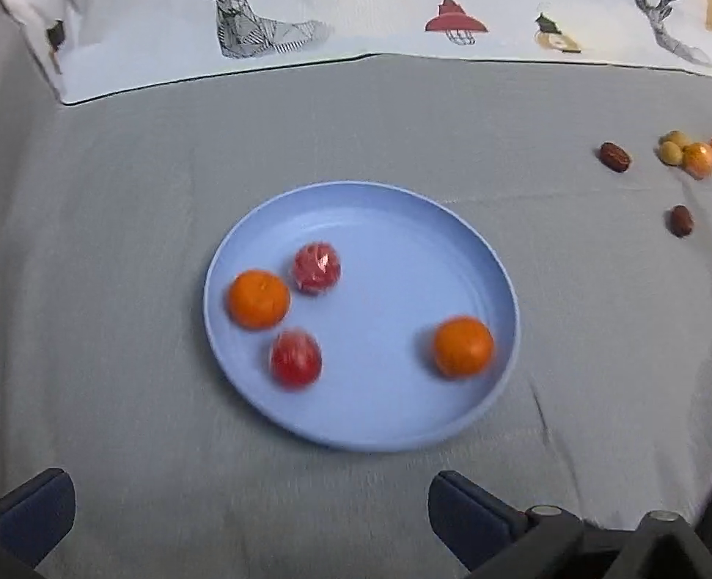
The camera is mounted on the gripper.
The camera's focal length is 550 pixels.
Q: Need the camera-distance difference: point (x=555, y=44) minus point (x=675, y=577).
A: Roughly 54.0 centimetres.
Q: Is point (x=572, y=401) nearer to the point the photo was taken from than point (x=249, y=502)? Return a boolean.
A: false
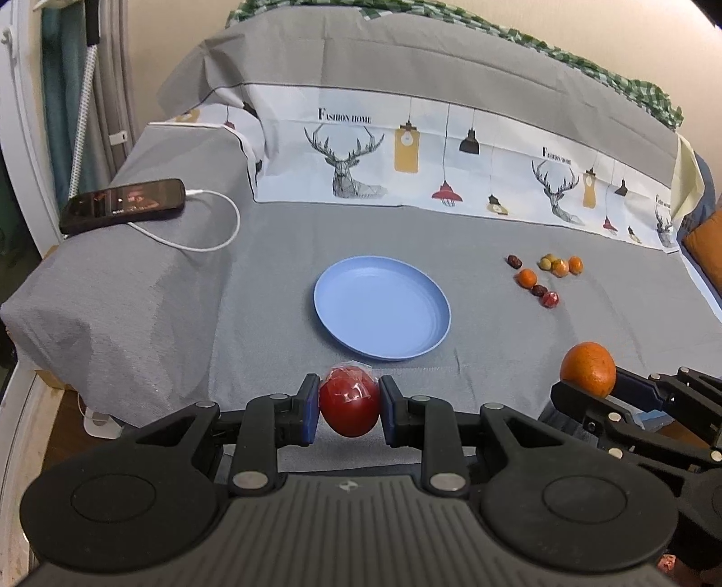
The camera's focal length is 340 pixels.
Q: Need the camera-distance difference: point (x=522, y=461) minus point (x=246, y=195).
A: Roughly -53.7 centimetres.
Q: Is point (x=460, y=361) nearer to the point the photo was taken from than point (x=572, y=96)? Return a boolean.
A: true
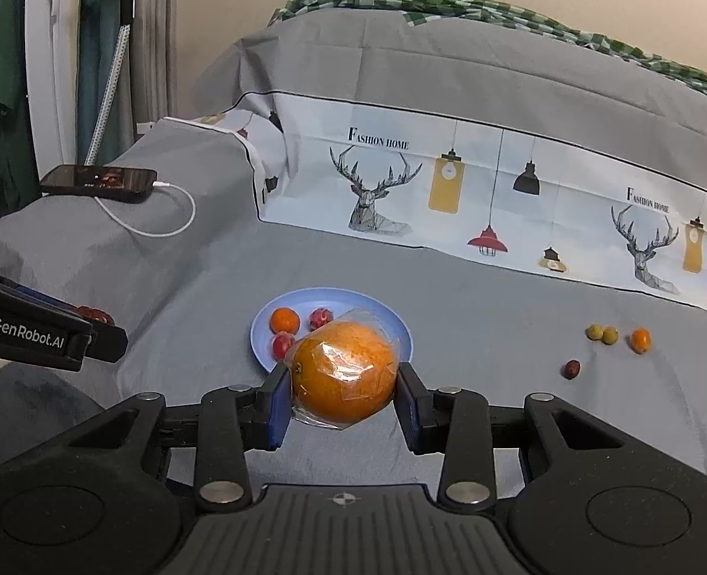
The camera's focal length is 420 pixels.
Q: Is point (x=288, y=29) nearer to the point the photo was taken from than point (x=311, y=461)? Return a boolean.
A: false
